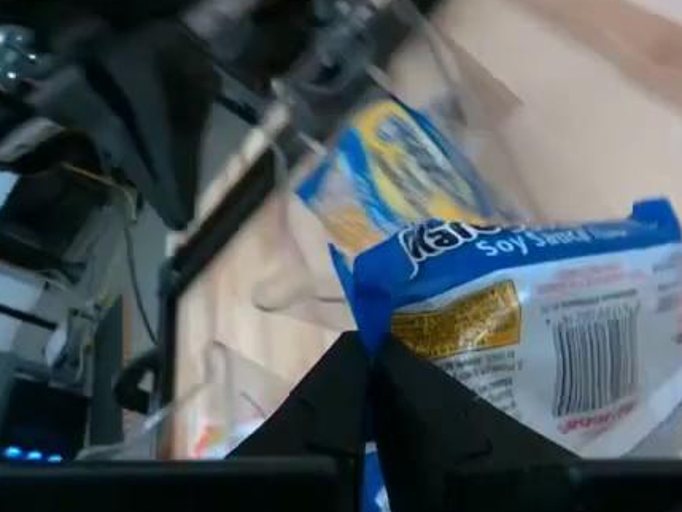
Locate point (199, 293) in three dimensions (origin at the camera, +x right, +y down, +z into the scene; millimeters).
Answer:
(-183, 48, 658)

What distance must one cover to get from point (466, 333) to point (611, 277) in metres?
0.038

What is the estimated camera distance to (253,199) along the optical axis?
0.638 metres

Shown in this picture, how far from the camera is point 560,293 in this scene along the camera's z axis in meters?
0.111

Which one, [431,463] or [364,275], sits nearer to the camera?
[431,463]

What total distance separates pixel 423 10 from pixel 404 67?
0.068 metres

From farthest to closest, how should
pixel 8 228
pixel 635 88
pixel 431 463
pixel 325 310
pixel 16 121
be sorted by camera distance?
pixel 8 228 > pixel 325 310 > pixel 635 88 > pixel 16 121 > pixel 431 463

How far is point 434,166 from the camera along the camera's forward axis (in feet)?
0.995

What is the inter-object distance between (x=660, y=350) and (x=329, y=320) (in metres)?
0.329

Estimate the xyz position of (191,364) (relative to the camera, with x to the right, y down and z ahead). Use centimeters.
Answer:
(-17.4, 12.7, 58.9)

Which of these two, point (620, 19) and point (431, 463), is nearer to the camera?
point (431, 463)

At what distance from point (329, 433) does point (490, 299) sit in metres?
0.055

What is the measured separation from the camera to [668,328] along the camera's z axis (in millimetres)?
123

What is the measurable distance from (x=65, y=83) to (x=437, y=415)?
21.2cm

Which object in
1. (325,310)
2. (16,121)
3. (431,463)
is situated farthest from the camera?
(325,310)

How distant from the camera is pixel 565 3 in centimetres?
39.3

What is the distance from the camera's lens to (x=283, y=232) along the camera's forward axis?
0.563 m

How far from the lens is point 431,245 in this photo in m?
0.107

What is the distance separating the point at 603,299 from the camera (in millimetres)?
115

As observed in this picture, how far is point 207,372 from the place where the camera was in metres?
0.554

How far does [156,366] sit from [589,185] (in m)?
0.504

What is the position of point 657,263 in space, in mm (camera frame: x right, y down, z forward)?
(73, 2, 121)

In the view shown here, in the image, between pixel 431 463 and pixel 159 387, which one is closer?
pixel 431 463
